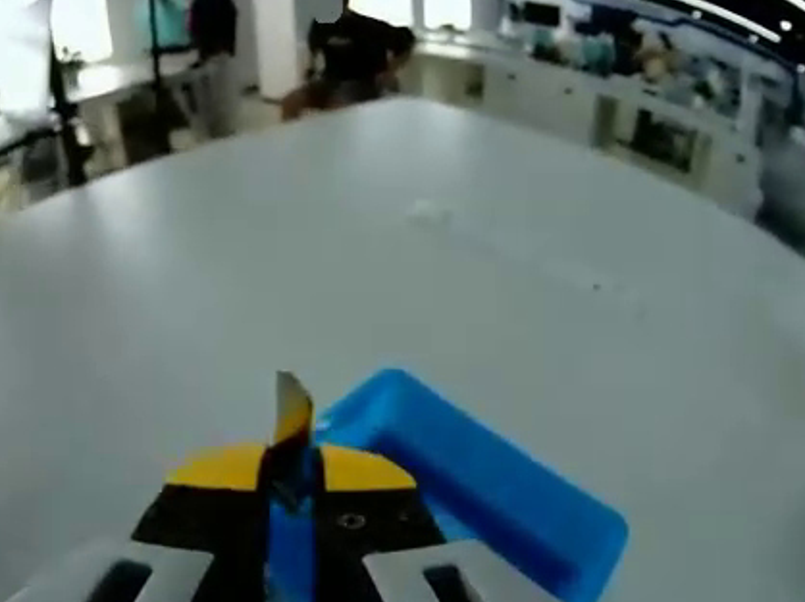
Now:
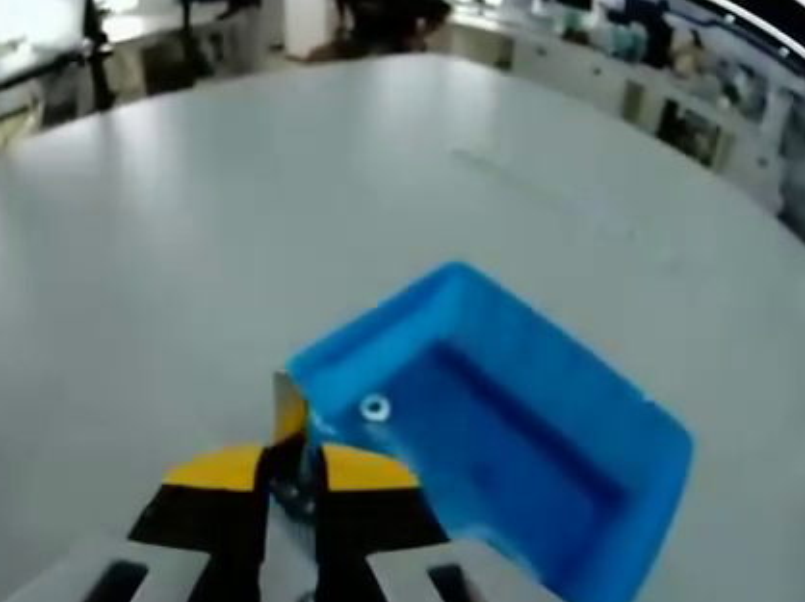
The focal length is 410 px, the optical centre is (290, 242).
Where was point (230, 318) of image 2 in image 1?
[207, 412]
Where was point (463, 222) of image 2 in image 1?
[429, 292]
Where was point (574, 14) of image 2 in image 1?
[543, 31]
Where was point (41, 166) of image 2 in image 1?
[22, 247]
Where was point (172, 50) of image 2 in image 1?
[146, 102]
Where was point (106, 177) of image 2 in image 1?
[85, 262]
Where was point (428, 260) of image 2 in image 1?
[394, 339]
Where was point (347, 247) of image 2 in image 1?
[315, 331]
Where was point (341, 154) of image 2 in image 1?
[310, 227]
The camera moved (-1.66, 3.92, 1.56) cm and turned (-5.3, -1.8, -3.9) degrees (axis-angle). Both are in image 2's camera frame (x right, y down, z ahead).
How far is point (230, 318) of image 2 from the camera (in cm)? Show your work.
In image 1: (207, 412)
Lens distortion: too large to triangulate
Depth ~ 25.1 cm
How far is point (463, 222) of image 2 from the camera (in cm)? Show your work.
In image 1: (429, 292)
Lens distortion: too large to triangulate
Depth ~ 33.4 cm
